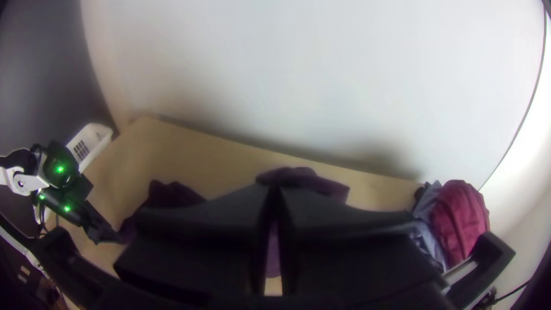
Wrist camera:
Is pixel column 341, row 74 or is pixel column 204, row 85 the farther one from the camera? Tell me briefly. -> I think pixel column 204, row 85.
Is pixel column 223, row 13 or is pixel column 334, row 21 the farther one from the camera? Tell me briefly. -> I think pixel column 223, row 13.
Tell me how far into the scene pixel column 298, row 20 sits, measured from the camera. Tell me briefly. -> Somewhere near 0.429m.
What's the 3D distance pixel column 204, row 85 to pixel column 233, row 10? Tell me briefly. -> roughly 0.295m
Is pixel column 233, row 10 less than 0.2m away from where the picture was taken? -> Nope.
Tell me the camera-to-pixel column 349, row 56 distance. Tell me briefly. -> That's 0.443m.
